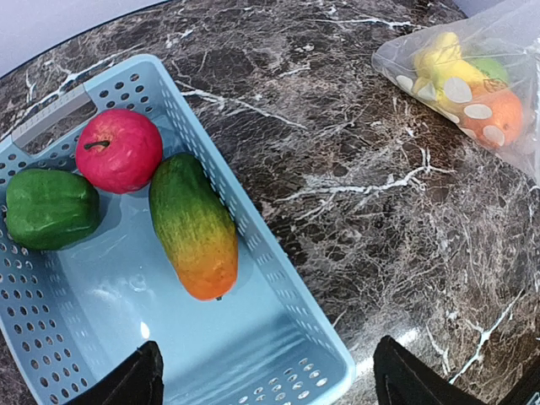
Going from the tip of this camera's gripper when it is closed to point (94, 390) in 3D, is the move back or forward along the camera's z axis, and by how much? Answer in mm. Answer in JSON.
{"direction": "back", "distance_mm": 35}

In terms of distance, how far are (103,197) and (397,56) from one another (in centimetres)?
36.9

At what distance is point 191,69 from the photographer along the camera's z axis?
30.4 cm

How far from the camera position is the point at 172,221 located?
0.202 meters

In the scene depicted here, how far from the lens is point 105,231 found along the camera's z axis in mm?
243

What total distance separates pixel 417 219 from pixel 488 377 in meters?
0.228

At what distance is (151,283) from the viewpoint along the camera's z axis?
236mm

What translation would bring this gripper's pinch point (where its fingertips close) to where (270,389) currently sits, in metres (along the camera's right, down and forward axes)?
(0.003, 0.086, 0.095)

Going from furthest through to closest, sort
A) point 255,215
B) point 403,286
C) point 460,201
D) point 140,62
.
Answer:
point 460,201
point 403,286
point 140,62
point 255,215

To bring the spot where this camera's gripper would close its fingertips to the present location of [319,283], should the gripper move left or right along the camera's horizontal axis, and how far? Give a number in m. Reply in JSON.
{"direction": "right", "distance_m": 0.049}

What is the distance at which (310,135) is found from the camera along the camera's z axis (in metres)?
0.293

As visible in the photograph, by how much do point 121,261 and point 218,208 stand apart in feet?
0.359

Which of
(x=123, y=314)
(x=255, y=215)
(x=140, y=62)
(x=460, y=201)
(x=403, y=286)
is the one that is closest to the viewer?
(x=255, y=215)

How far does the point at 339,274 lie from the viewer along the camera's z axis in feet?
0.840

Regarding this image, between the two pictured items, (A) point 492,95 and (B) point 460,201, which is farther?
(B) point 460,201

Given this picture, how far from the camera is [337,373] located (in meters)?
0.162

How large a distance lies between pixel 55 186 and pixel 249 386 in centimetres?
23.1

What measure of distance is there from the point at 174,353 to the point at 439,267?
0.908ft

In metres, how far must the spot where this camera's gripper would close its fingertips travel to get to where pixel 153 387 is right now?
0.043

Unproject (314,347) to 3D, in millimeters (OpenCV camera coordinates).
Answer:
(41, 114, 209)

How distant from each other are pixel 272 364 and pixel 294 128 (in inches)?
9.00

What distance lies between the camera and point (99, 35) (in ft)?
1.027

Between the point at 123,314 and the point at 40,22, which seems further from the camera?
the point at 40,22

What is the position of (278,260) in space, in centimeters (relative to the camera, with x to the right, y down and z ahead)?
(0.9, 3.4, 17.3)

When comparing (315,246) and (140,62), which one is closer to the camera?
(140,62)

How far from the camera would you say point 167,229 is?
20.3 centimetres

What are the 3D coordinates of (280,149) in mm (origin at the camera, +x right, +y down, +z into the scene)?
(18, -53, 285)
